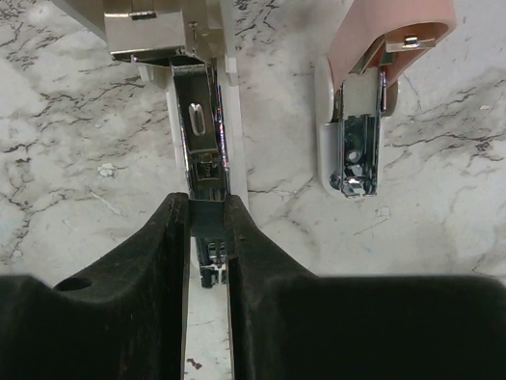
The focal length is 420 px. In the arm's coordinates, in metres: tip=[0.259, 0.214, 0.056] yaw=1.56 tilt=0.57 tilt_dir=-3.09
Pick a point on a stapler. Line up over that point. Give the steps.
Stapler: at (399, 18)
Spot straight below the gripper: (208, 198)
Error right in the image ≈ 0.050 m
Error up in the image ≈ 0.063 m
Image right, in the arm's axes = (cos(yaw), sin(yaw)) = (cos(1.56), sin(1.56)) = (0.011, 1.000)
Image up, in the arm's axes = (-sin(yaw), cos(yaw)) = (-1.000, 0.011)
Move = error right × image right + error up × image up = 0.050 × (0.011, 1.000) + 0.063 × (-1.000, 0.011) = (-0.062, 0.051) m
New position = tip + move = (0.259, 0.214) + (-0.062, 0.051) = (0.197, 0.265) m
Length of the move = √((-0.062)² + 0.051²) = 0.080 m
Lined up before the move (within 0.02 m)? 0.080 ≥ 0.02, so no
